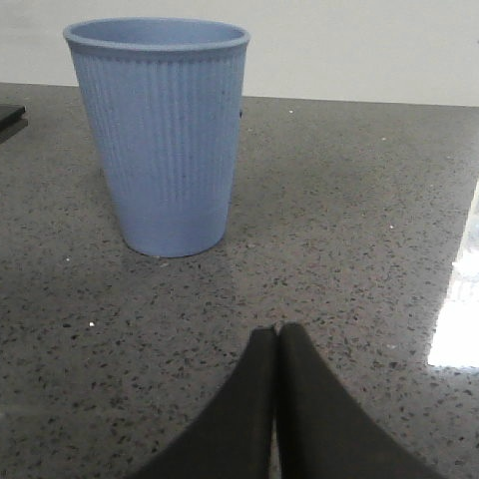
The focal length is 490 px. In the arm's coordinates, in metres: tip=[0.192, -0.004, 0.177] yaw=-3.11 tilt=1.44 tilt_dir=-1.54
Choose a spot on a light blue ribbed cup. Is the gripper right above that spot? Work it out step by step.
Light blue ribbed cup: at (160, 135)
Going straight down, the gripper lands: below the image
Error right in the image: about -0.052 m
Error up in the image: about 0.121 m
Image right, in the arm's axes = (cos(yaw), sin(yaw)) = (cos(-3.11), sin(-3.11)) = (-1.000, -0.032)
Image up, in the arm's axes = (-sin(yaw), cos(yaw)) = (0.032, -1.000)
Move = error right * image right + error up * image up = -0.052 * (-1.000, -0.032) + 0.121 * (0.032, -1.000) = (0.056, -0.119) m
Goal = tip + move = (0.192, -0.004) + (0.056, -0.119) = (0.248, -0.123) m
Length of the move = sqrt(0.056^2 + (-0.119)^2) = 0.132 m
Lined up (within 0.02 m)? 0.132 >= 0.02, so no
